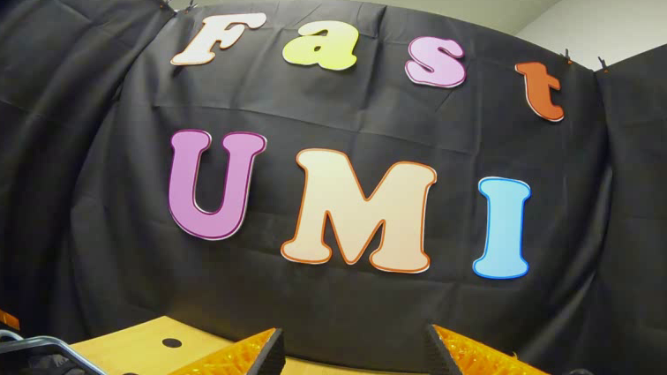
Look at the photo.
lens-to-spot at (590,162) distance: 0.674 m
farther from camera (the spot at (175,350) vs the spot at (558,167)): The spot at (558,167)
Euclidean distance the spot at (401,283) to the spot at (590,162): 0.813 m
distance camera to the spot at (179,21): 0.895 m
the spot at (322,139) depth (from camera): 0.727 m
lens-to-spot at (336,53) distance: 0.810 m
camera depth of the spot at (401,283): 0.642 m
